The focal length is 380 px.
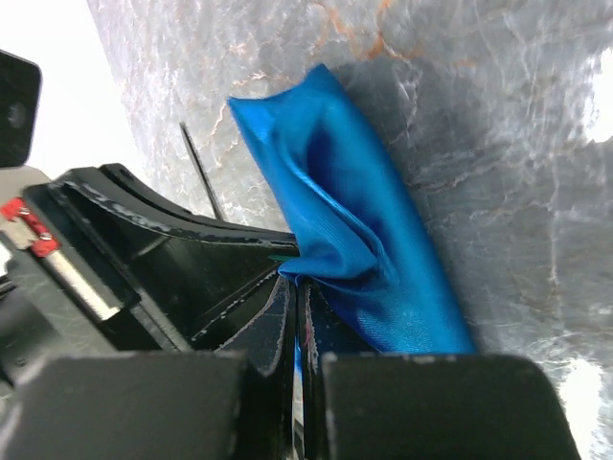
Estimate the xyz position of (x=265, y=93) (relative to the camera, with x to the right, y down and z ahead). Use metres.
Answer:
(-0.021, -0.073, 0.200)

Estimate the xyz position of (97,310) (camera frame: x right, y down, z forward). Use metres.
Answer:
(-0.072, 0.028, 0.129)

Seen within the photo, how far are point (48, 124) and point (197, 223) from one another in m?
0.506

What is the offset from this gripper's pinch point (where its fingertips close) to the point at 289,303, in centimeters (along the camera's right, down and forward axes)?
(-0.3, 0.0, -3.9)

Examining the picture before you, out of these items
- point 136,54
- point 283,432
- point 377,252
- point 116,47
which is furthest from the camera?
point 116,47

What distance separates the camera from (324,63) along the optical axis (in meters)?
0.154

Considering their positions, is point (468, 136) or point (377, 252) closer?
point (468, 136)

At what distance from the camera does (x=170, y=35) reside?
0.279 meters

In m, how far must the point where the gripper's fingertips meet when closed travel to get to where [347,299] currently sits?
0.020

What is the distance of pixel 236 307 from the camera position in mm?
155

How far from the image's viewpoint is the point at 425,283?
0.135 m

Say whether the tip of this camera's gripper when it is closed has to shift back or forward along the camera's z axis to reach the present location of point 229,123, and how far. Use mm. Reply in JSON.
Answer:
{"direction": "forward", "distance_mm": 99}

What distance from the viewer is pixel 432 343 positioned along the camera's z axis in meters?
0.140

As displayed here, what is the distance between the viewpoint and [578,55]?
85mm

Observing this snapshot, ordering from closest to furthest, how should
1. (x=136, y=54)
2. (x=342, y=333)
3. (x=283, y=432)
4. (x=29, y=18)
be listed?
(x=283, y=432)
(x=342, y=333)
(x=136, y=54)
(x=29, y=18)

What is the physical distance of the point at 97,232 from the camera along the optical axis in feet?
0.431

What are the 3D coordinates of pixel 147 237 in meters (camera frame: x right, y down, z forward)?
(-0.060, 0.002, 0.141)

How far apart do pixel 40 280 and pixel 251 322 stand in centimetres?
7.8

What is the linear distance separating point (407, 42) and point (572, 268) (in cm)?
8.4

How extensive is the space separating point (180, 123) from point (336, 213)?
0.793ft

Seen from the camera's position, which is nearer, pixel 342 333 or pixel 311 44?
pixel 342 333

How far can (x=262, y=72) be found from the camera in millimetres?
194

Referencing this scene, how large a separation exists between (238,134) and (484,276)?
0.176 metres

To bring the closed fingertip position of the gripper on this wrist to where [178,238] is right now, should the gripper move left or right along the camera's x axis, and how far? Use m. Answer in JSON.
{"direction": "left", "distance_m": 0.047}

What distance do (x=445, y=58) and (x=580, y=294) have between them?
0.078m

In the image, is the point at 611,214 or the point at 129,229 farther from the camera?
the point at 129,229

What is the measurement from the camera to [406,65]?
123 millimetres
